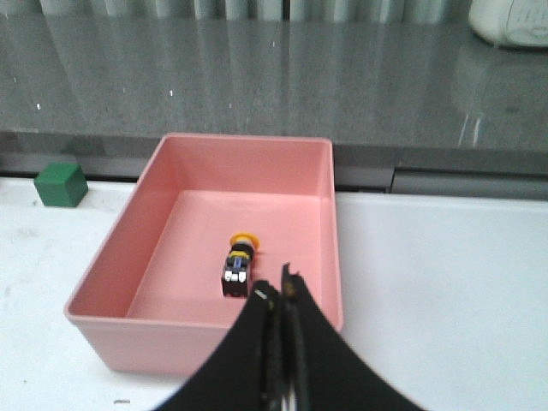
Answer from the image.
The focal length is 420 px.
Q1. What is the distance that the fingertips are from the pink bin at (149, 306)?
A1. 41.1 centimeters

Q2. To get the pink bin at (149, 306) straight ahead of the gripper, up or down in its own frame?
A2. down

